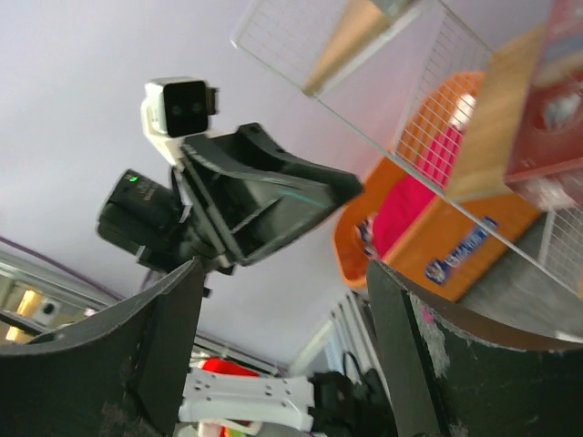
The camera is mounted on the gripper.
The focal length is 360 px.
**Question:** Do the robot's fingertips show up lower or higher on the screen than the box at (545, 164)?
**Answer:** lower

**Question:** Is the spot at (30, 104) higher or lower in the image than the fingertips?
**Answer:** higher

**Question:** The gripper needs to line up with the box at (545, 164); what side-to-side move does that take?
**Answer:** right 15.3 cm

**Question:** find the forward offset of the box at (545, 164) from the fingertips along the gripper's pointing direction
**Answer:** 7.8 cm

